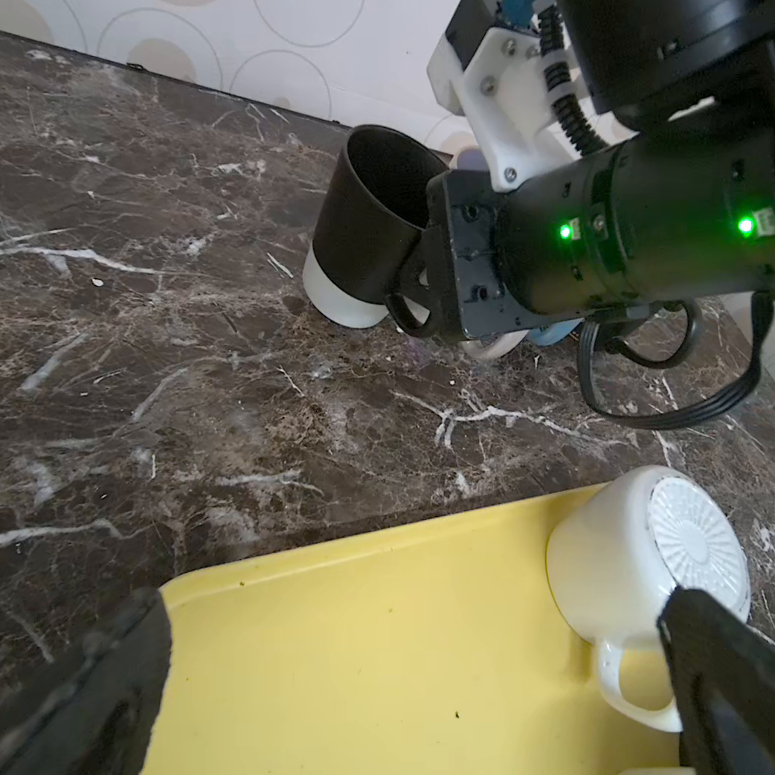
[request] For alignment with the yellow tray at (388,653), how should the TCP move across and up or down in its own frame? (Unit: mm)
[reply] Go 15 mm to the left and 172 mm down.
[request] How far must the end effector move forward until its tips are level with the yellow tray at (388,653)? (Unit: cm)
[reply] The yellow tray at (388,653): 10.6 cm.
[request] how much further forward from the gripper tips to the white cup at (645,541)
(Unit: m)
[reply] Roughly 0.131 m.
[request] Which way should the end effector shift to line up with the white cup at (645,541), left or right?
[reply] The answer is right.
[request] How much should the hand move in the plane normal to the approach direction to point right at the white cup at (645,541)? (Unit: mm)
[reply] The sideways and vertical offset from the gripper's axis to the white cup at (645,541) is 124 mm to the right and 126 mm down.
